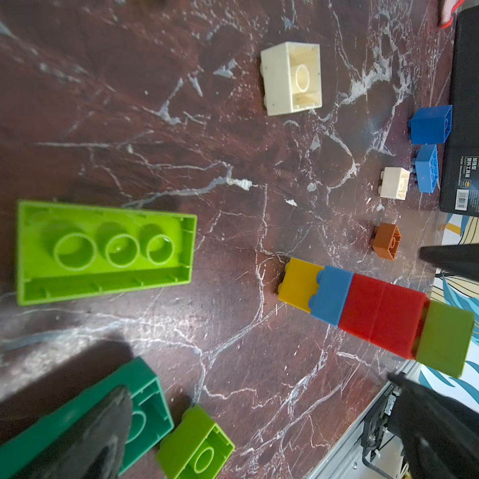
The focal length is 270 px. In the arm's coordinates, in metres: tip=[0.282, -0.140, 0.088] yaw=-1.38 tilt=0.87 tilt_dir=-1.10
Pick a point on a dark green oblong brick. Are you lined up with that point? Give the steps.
Dark green oblong brick: pixel (145, 398)
Going straight down, the gripper lands at: (160, 319)
Error right in the image ≈ -0.019 m
Error up in the image ≈ -0.021 m
Image right, in the arm's axes = (cos(yaw), sin(yaw)) = (cos(-1.38), sin(-1.38)) = (0.190, -0.982)
Image up, in the arm's axes = (-sin(yaw), cos(yaw)) = (0.982, 0.190)
Move = error right × image right + error up × image up = -0.019 × (0.190, -0.982) + (-0.021) × (0.982, 0.190) = (-0.024, 0.015) m
Goal = tip + move = (0.282, -0.140) + (-0.024, 0.015) = (0.258, -0.125) m
Distance to move = √((-0.024)² + 0.015²) = 0.028 m
Lined up (within 0.02 m)? 0.028 ≥ 0.02, so no
